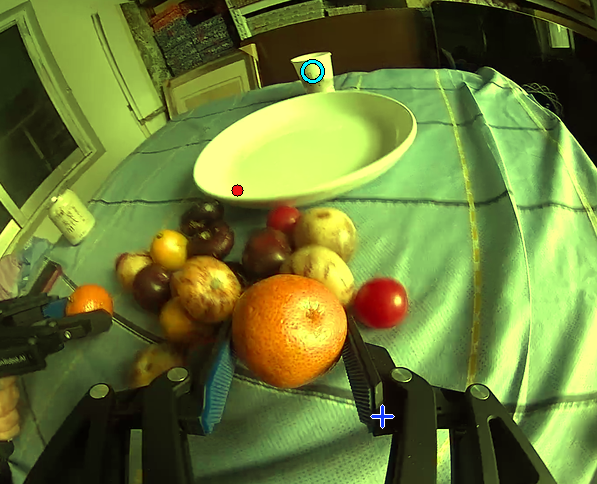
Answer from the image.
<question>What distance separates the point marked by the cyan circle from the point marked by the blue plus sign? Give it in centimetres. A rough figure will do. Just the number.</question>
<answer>50</answer>
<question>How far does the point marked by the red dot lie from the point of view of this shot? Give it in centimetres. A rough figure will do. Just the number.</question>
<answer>29</answer>
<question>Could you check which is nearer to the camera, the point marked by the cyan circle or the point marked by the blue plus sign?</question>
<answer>point marked by the blue plus sign</answer>
